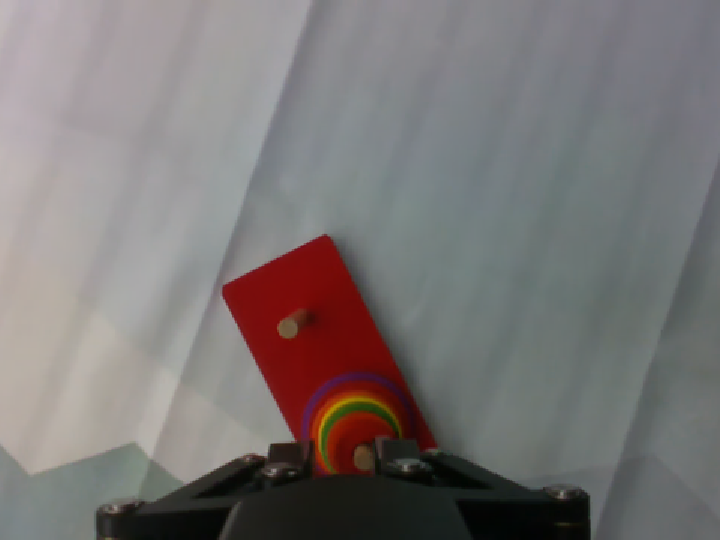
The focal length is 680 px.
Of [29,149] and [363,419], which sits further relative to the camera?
[29,149]

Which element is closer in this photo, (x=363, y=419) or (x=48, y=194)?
(x=363, y=419)

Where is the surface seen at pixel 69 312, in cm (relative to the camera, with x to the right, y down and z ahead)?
(-14.1, 2.1, 33.0)

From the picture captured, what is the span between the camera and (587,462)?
33.8 cm

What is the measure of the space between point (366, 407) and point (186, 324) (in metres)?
0.10

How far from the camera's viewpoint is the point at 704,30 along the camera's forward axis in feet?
1.13

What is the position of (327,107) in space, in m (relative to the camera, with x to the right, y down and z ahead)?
(-0.016, -0.081, 0.335)

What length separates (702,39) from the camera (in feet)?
1.13

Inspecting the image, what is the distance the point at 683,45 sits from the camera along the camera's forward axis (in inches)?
13.50

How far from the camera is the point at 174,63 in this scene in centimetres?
33.3

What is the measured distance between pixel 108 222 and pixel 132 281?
0.03 metres

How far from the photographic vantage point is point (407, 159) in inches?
13.25

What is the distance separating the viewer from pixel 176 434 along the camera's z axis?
0.33 metres

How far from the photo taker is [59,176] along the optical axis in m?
0.33

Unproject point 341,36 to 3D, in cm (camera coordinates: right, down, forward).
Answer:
(-0.9, -11.6, 33.6)

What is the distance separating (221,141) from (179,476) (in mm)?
165

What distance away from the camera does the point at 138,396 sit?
0.33 m

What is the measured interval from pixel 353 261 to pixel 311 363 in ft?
0.18

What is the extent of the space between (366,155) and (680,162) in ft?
0.52

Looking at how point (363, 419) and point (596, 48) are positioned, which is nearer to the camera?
point (363, 419)

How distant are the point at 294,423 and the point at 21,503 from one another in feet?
0.45
